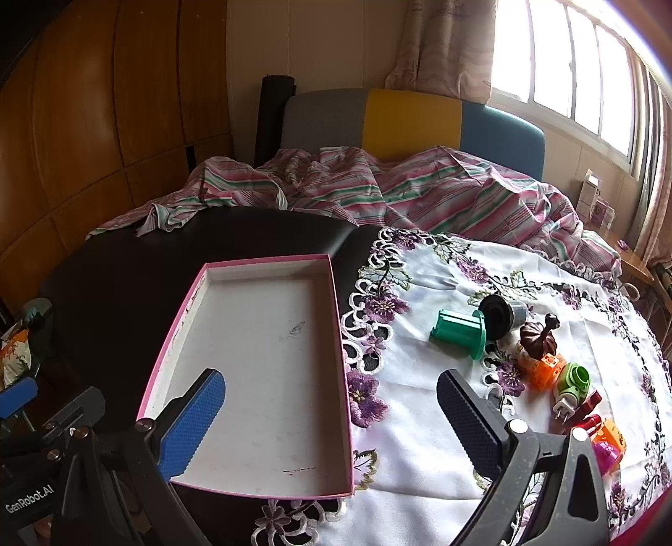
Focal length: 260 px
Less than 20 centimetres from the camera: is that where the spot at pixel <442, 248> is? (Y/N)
N
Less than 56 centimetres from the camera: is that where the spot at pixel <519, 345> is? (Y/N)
Y
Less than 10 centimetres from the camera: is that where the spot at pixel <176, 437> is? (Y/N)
Y
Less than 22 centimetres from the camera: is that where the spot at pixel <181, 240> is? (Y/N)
N
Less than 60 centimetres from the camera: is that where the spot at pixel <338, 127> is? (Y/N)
N
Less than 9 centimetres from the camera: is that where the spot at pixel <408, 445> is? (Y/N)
N
